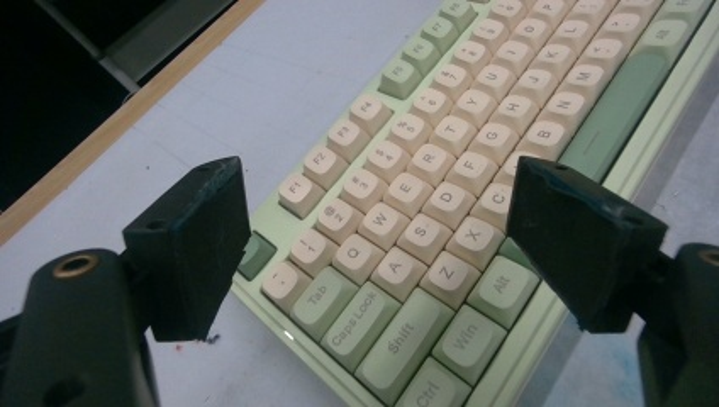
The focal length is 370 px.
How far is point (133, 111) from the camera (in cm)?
39.2
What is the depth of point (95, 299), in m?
0.061
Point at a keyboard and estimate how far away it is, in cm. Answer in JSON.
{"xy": [385, 277], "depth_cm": 14.8}
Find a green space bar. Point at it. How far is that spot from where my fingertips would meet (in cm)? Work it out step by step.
Where the fingertips would meet: pixel (376, 188), depth ≈ 10.8 cm
Green space bar: pixel (602, 136), depth ≈ 15.0 cm
Ahead = object depth - fingertip depth = 15.0 - 10.8 = 4.2 cm
Right of the fingertips ≈ 9.5 cm
Down from the fingertips ≈ -2.3 cm
Straight-line distance = √(ahead² + right² + down²) = √(4.2² + 9.5² + (-2.3)²) = 10.6 cm
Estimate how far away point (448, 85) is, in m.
0.188
